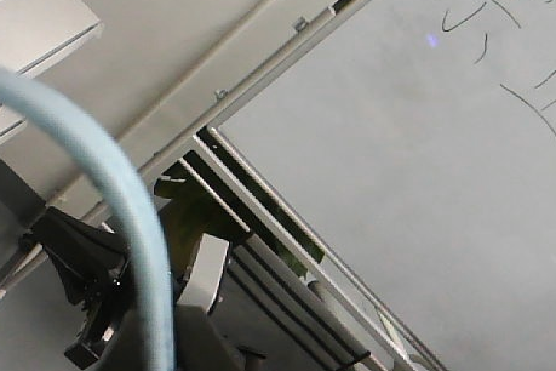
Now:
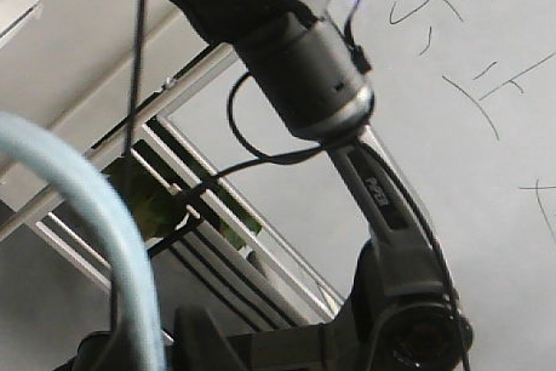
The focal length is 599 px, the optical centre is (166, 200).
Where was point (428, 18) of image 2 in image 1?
[483, 25]
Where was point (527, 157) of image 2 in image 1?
out of view
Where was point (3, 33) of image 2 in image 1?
[63, 46]
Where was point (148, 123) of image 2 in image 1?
[199, 134]
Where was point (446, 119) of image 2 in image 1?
[506, 129]
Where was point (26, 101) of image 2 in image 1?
hidden
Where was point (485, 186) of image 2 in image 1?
[551, 200]
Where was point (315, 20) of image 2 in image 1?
moved
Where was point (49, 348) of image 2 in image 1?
hidden
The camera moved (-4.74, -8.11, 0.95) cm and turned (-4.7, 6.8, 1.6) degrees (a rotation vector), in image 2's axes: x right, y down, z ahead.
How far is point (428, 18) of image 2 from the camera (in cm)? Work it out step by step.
In image 1: (483, 25)
Lens distortion: small
Without the rotation = (483, 25) rotated by (4.7, -6.8, -1.6) degrees = (399, -27)
Disparity in y = -27 − 18 = -45 px
Pixels from centre = -27 − 200 = -227 px
Depth = (focal length × move down − pixels from centre × move ahead) ÷ disparity = (599 × (-8.11) − (-227) × 0.95) ÷ (-45) = (-4857.89 − (-215.65)) ÷ (-45) = -4642.24 ÷ (-45) = 103.2 cm
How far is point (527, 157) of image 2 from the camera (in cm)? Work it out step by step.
In image 1: out of view, so can't triangulate
Depth ≈ 110.0 cm
